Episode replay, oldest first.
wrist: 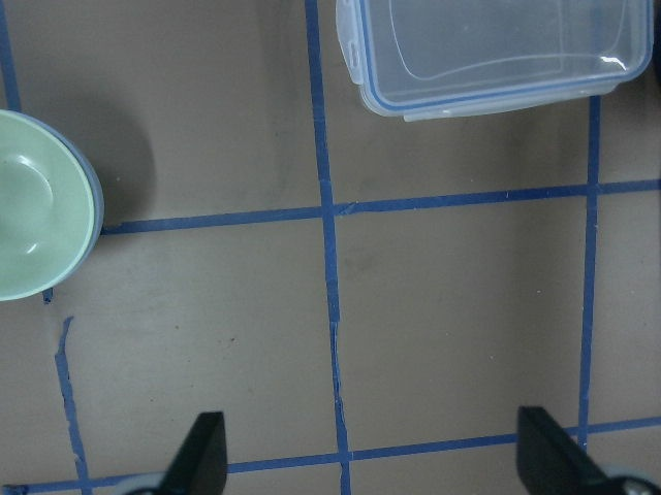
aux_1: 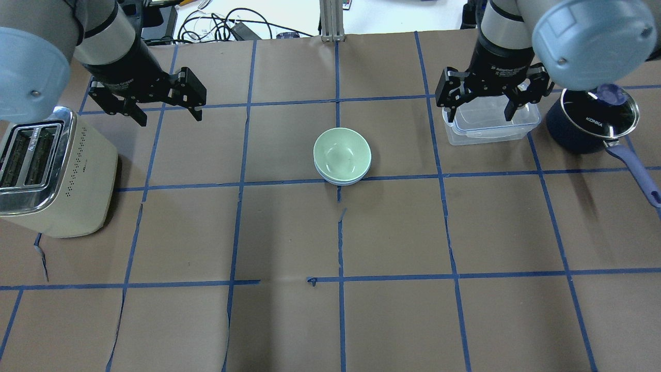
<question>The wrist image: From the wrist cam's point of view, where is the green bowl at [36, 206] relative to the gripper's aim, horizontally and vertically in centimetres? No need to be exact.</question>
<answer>left: 25, up: 7</answer>
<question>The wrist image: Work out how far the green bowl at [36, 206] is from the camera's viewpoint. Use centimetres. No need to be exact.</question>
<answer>39</answer>
